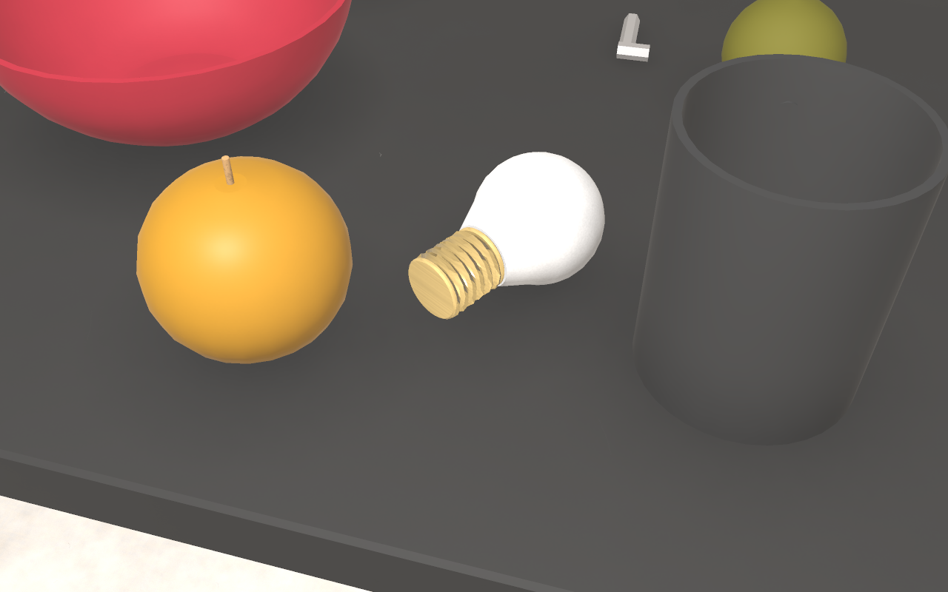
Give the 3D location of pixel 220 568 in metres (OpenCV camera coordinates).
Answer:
(-0.304, 0.327, 1.180)

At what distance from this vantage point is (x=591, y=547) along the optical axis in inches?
12.07

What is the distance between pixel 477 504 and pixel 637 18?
0.321 metres

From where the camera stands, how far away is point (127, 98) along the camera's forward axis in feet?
1.279

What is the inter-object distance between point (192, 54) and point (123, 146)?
0.079 m

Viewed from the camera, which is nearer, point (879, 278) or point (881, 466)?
point (879, 278)

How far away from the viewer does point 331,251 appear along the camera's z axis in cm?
33.3

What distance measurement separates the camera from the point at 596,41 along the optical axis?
1.744ft

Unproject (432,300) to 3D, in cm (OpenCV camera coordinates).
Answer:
(-1.5, 0.1, 35.5)

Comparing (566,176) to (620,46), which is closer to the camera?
(566,176)

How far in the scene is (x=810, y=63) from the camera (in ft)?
1.051

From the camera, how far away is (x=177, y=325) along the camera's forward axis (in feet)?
1.076

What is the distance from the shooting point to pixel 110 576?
46.13 inches

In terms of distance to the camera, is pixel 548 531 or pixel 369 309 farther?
pixel 369 309

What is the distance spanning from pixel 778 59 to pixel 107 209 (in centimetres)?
28.1

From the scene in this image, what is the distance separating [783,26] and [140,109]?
280mm

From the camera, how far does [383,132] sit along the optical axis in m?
0.468
